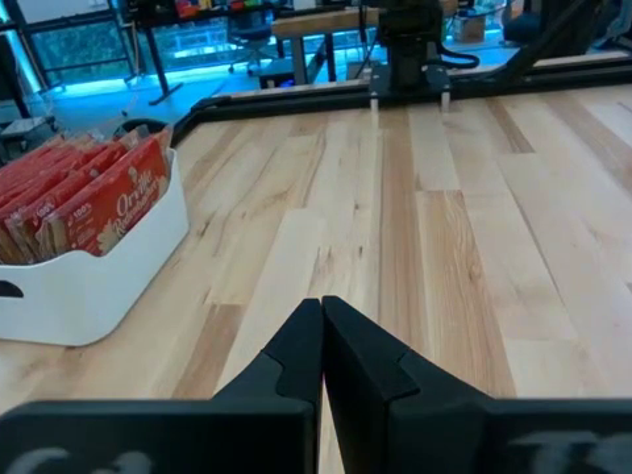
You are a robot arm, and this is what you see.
<question>Which of the spot at (420, 42) and the spot at (523, 162) is at the front, depth-wise?</question>
<answer>The spot at (523, 162)</answer>
<question>The spot at (295, 171) is it farther from camera than the spot at (630, 321)?</question>
<answer>Yes</answer>
<question>When you look at this photo, can you tell me which of the two, the spot at (69, 61) or the spot at (519, 235), is positioned farther away from the camera that took it?</question>
<answer>The spot at (69, 61)</answer>
<question>Find the depth of the spot at (248, 124).</question>
<answer>29.0 inches</answer>
<question>What is the distance between the spot at (295, 171) and the spot at (519, 235), measured point to point?</question>
<answer>10.6 inches</answer>
<question>I'd like to know the distance between the spot at (420, 42) and the spot at (248, 124).</question>
<answer>11.8 inches</answer>
